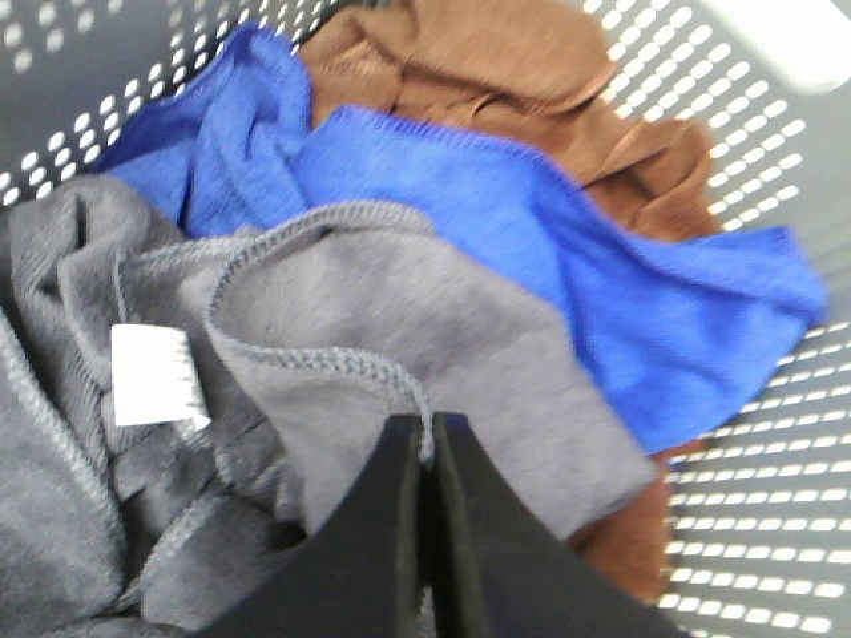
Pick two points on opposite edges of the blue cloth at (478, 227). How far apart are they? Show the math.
True size ≈ 24.0 cm
Edge pixels: (186, 89), (774, 367)
Apparent size = √((774 - 186)² + (367 - 89)²) = 650 px
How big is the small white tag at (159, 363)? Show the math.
True size ≈ 2.7 cm
Edge pixels: (158, 326), (161, 421)
Apparent size = √((161 - 158)² + (421 - 326)²) = 95 px
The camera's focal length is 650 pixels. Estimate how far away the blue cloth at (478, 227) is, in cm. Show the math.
Distance = focal length × true size / apparent size = 650 × 24.0 / 650 = 24.0 cm
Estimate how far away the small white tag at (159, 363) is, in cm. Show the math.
Distance = focal length × true size / apparent size = 650 × 2.7 / 95 = 18.5 cm
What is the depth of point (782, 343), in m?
0.250
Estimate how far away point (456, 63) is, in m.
0.276
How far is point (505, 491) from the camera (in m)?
0.090
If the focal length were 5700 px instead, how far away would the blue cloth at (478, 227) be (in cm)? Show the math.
Distance = focal length × true size / apparent size = 5700 × 24.0 / 650 = 210.5 cm
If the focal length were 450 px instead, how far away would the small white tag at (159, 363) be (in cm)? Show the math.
Distance = focal length × true size / apparent size = 450 × 2.7 / 95 = 12.8 cm
